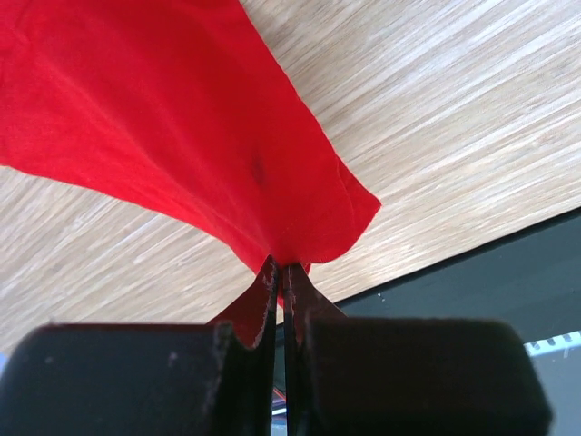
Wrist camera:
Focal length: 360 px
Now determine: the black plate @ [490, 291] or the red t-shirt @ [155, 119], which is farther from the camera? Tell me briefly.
Looks like the black plate.
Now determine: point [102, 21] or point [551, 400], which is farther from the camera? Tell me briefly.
Looks like point [551, 400].
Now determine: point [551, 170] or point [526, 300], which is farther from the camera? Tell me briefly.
Looks like point [526, 300].
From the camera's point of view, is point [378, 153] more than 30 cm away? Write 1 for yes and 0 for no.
0
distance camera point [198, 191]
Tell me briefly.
Roughly 21.0 cm.
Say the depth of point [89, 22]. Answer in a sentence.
I'd estimate 17.1 cm.
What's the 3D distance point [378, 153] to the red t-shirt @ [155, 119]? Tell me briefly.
Straight line: 12.4 cm.
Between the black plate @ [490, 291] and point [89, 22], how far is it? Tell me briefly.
Roughly 28.9 cm.
